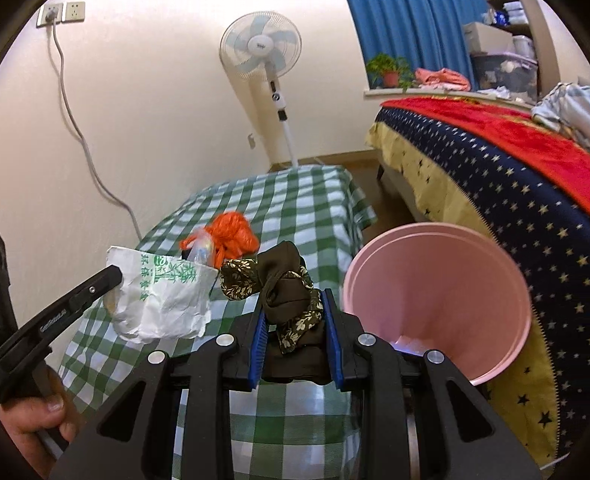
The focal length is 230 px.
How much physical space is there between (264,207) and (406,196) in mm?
506

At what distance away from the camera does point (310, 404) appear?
0.494 feet

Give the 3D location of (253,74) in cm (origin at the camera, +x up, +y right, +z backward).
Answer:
(93.0, -23.2, -104.4)

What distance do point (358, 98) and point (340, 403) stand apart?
159.2cm

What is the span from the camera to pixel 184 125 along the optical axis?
0.68m

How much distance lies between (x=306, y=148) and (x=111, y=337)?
1.53 meters

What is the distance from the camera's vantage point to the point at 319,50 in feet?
3.59

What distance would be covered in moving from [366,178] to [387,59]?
102.4 cm

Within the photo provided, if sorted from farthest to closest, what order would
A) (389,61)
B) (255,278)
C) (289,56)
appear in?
(389,61) → (289,56) → (255,278)

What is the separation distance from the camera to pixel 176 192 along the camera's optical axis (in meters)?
0.64

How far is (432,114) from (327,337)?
607mm

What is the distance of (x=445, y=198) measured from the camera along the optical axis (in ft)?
1.28

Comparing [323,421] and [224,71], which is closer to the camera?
[323,421]

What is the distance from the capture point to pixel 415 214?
633 millimetres

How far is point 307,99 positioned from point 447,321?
4.771 feet

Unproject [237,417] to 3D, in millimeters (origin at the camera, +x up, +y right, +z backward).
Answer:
(-155, -50, -153)

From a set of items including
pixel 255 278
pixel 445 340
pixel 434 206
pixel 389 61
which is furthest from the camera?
pixel 389 61

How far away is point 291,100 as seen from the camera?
1.31m

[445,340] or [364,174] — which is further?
[364,174]

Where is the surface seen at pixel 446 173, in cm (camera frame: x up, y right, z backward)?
(13.2, 29.9, -37.0)

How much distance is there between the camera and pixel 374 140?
103.7cm

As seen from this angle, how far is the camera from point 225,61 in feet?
3.05
